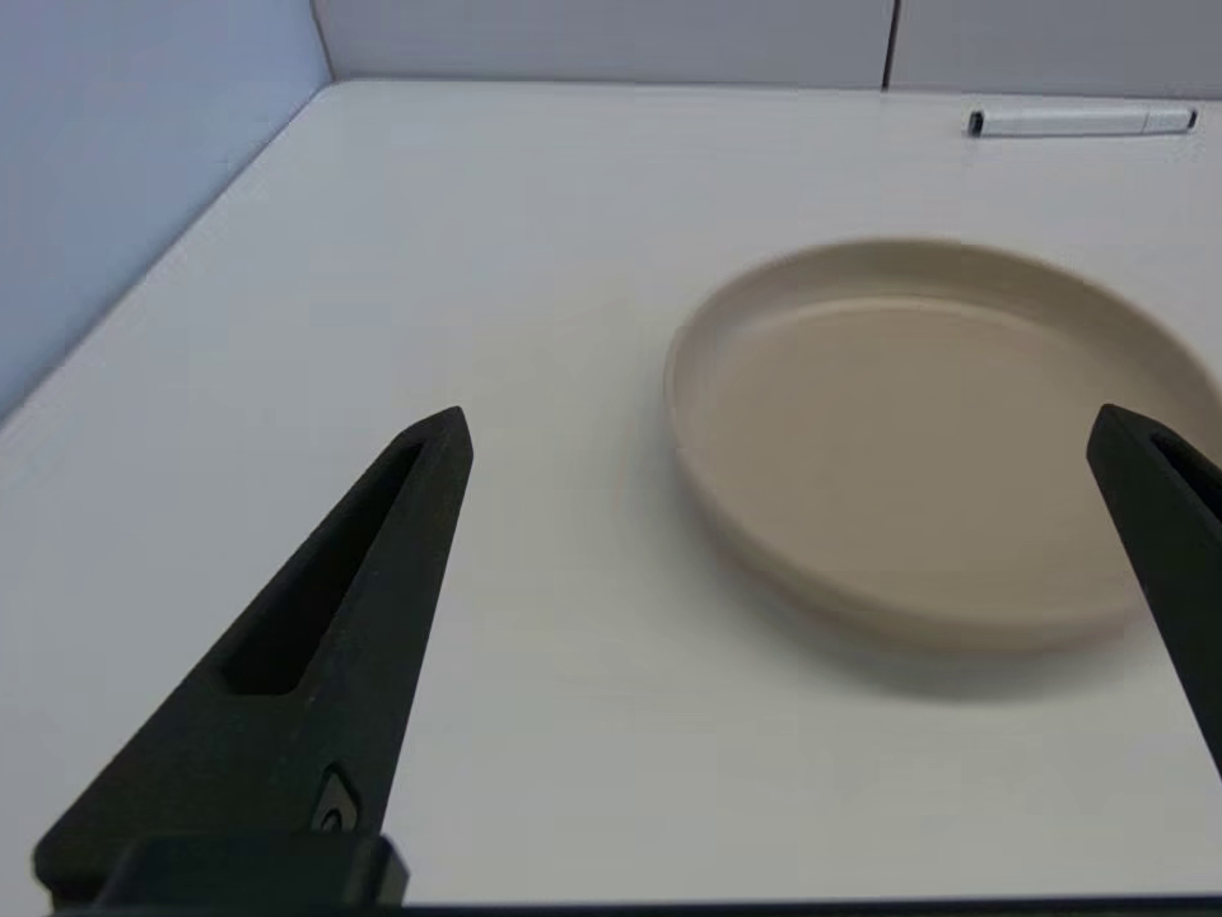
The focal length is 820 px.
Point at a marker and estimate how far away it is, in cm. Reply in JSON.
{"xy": [1109, 119], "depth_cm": 54.0}
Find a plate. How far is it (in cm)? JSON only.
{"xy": [895, 371], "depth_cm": 35.1}
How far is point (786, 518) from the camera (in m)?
0.29
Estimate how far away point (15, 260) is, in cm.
34.3
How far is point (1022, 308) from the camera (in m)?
0.37
